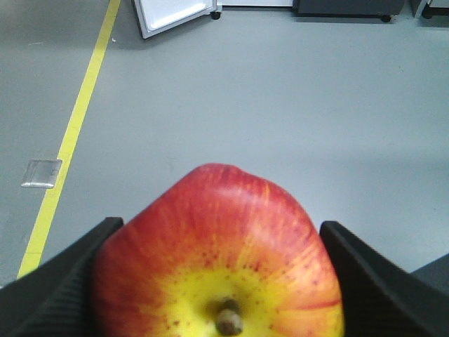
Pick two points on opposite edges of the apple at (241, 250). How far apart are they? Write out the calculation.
Actual span ≈ 6.5 cm
Edges: (99, 250), (325, 250)
Span in the image = 325 − 99 = 226 px
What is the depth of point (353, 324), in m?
0.096
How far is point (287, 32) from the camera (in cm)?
162.7
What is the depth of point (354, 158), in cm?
127.2
